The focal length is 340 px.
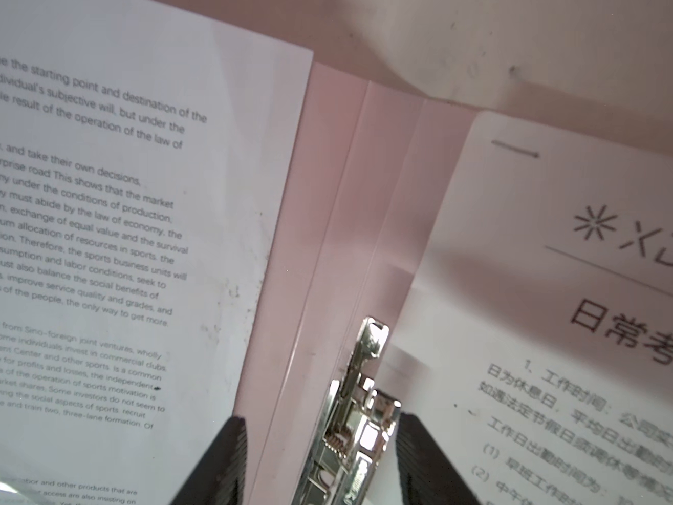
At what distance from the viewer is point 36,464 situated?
16.8 centimetres

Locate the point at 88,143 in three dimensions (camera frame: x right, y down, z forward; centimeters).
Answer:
(-9.5, -3.9, 12.4)

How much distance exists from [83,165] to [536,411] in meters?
0.184

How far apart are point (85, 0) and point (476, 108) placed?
136 mm

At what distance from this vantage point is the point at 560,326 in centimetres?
11.3

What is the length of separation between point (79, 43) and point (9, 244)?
0.081 m

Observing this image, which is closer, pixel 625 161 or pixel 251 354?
pixel 625 161

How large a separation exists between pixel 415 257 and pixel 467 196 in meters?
0.027

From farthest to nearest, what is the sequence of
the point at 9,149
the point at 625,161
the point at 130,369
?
the point at 130,369
the point at 9,149
the point at 625,161

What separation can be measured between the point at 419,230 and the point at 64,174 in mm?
138

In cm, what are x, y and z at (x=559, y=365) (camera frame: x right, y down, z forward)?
(7.1, 3.4, 11.6)

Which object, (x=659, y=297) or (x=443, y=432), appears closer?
(x=659, y=297)

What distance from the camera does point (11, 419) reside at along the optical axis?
0.159 m

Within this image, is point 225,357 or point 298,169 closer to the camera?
point 298,169

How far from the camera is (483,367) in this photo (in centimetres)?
12.7

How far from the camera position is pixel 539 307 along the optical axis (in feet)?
0.377

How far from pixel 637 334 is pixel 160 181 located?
0.166 metres

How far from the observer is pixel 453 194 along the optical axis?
0.120 metres

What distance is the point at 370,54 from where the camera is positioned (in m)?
0.121

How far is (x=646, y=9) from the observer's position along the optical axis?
9.0 cm

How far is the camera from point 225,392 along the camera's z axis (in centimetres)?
16.9

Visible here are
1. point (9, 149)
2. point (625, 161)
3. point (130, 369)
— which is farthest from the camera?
point (130, 369)

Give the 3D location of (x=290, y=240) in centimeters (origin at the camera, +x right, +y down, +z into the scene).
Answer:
(-2.1, -0.5, 15.1)
